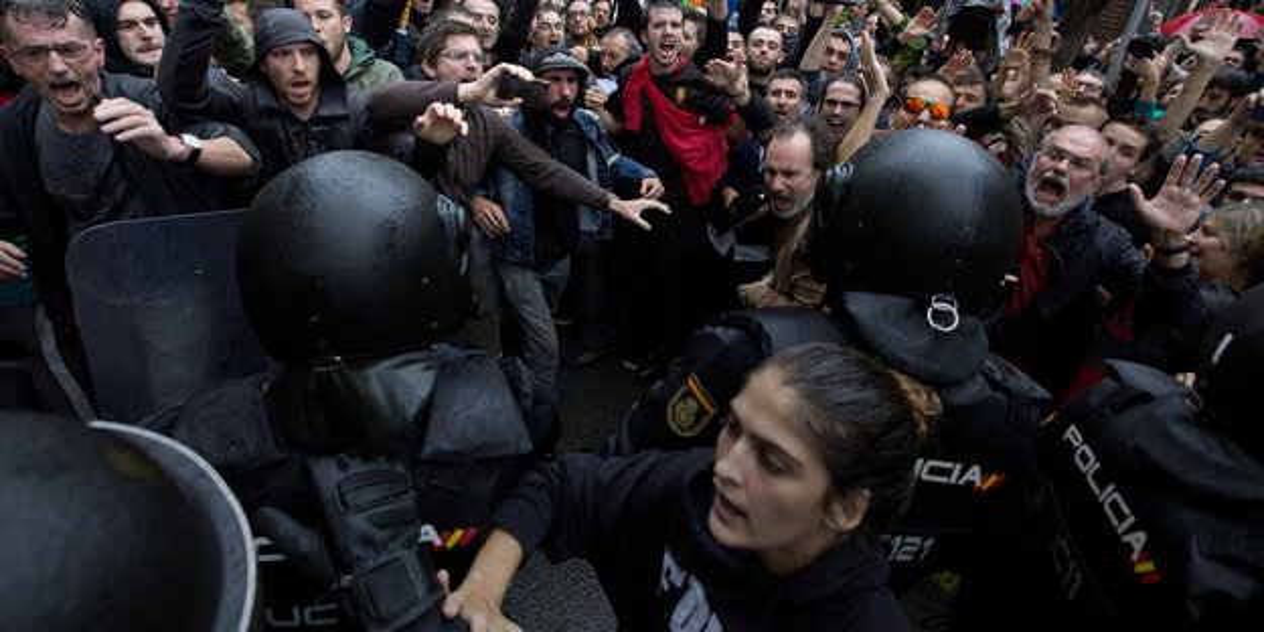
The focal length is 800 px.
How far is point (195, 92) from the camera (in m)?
1.546
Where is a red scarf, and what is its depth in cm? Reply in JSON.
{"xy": [679, 134], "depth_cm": 252.3}
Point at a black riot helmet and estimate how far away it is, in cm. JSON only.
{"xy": [918, 248], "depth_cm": 116.1}
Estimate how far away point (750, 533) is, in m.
0.874
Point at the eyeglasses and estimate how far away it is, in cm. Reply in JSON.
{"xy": [59, 49], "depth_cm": 144.3}
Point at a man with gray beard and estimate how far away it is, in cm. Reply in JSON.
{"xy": [1068, 264], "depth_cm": 184.2}
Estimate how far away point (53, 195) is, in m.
1.510
